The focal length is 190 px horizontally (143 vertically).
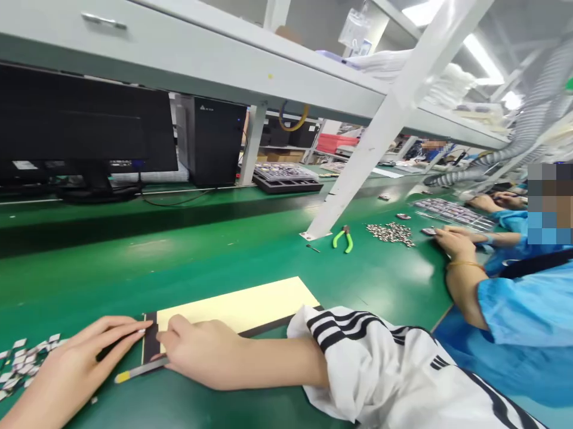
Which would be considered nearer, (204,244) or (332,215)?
(204,244)

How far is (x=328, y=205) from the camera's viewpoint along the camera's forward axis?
0.457m

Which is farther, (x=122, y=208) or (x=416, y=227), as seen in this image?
(x=416, y=227)

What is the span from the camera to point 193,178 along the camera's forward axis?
0.641 metres

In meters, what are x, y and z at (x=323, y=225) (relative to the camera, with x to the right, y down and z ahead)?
(0.094, 0.037, 0.496)

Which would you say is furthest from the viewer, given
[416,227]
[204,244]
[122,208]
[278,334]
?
[416,227]

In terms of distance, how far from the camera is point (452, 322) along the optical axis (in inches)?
20.15

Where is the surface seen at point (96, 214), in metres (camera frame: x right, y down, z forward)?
(-0.493, -0.001, 0.417)

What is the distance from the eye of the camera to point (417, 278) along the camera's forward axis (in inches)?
18.68

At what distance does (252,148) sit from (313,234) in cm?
44.3

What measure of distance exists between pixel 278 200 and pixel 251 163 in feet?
0.670

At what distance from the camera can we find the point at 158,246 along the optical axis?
0.364 metres

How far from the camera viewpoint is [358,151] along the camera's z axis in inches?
14.95

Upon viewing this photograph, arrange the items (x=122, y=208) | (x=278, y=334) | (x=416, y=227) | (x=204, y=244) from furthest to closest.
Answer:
(x=416, y=227) > (x=122, y=208) > (x=204, y=244) > (x=278, y=334)

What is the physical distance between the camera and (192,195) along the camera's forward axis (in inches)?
23.15

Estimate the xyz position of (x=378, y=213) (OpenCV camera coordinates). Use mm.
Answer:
(342, -3, 764)

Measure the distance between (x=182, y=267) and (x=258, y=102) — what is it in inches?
24.34

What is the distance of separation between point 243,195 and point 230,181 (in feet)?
0.310

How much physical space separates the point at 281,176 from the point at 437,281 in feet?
2.152

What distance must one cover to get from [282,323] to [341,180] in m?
0.366

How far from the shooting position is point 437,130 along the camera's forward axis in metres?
0.509

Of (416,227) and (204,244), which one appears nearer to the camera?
(204,244)

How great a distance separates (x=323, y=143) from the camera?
2.202 m
